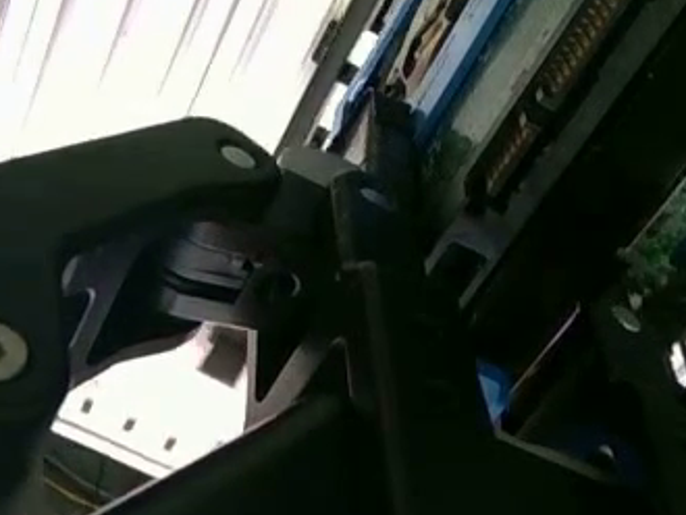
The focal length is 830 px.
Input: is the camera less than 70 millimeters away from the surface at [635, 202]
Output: no
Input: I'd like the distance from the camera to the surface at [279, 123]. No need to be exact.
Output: About 575 millimeters.
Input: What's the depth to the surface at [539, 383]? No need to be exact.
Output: 123 millimeters or so.
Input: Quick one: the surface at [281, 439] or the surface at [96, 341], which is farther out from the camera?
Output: It's the surface at [96, 341].
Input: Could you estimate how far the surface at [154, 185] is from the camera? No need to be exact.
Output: I'd estimate 96 millimeters.
